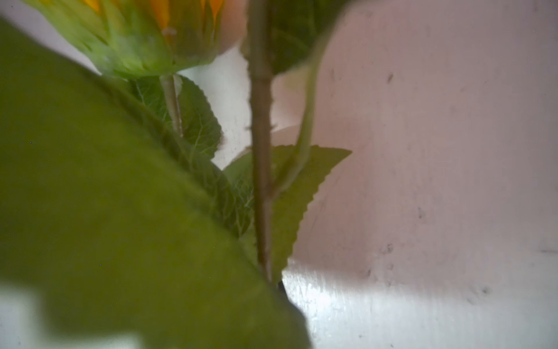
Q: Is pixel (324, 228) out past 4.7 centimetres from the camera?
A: Yes
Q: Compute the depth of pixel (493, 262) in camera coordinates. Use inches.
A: About 3.3 inches
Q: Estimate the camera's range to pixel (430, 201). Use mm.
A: About 88 millimetres
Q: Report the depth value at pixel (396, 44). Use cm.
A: About 8.6 centimetres
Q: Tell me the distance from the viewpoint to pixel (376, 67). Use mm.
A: About 89 millimetres
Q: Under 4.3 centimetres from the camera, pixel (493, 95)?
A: No
